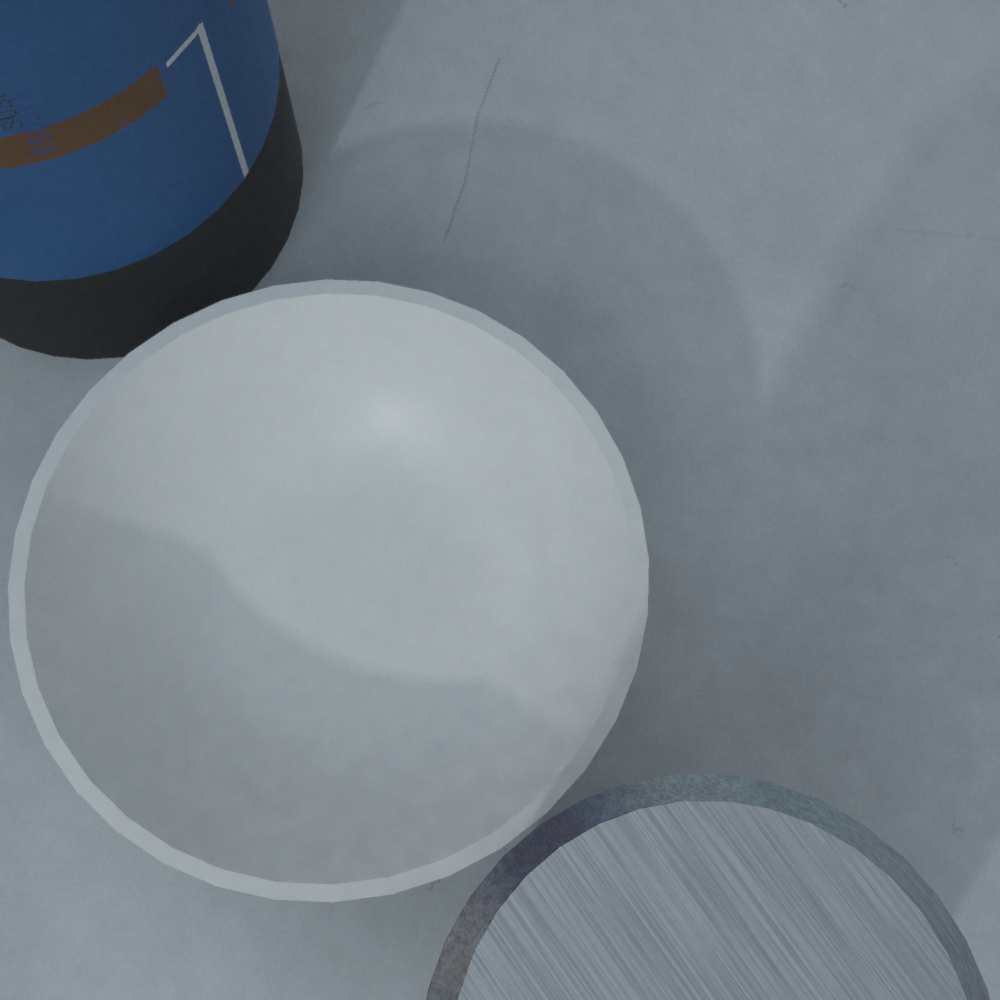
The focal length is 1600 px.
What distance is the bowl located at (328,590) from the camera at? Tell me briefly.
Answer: Somewhere near 32.5cm.
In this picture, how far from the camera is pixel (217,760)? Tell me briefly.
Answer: Looks like 31.1cm.
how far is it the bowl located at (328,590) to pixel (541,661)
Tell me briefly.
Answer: It comes to 4.6cm.
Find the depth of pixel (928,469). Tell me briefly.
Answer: 33.7cm.
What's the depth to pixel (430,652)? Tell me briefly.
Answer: The camera is 32.2cm from pixel (430,652).
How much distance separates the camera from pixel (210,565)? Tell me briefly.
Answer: Somewhere near 32.7cm.
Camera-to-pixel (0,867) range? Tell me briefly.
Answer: Around 31.3cm.
